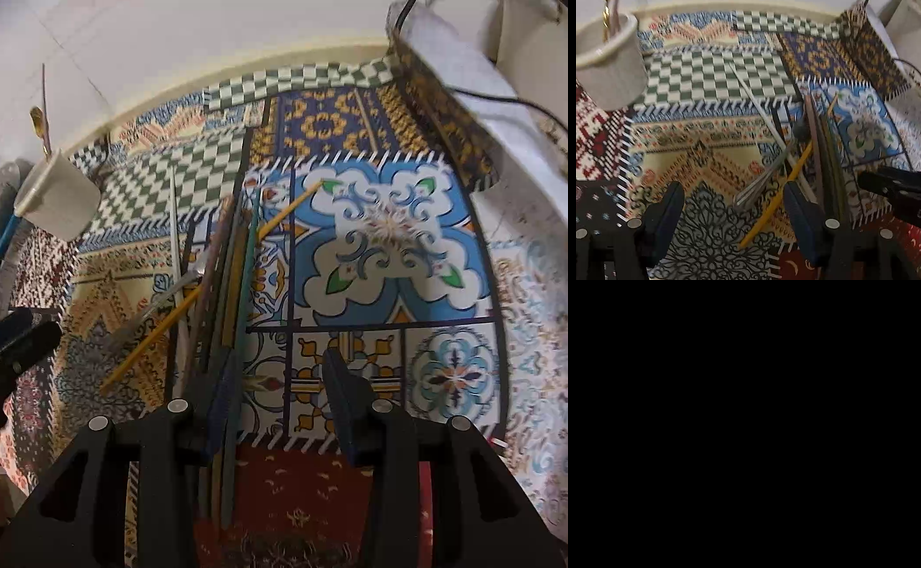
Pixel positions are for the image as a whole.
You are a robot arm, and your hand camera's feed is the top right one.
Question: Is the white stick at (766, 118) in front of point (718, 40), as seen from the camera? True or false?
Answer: True.

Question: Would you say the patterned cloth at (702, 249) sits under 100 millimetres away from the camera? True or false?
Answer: False.

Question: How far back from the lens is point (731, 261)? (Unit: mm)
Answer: 154 millimetres.

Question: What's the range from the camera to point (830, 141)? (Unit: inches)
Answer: 8.4 inches.

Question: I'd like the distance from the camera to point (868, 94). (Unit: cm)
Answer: 29.1 centimetres.

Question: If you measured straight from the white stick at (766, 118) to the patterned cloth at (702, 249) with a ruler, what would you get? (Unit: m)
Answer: 0.153 metres.

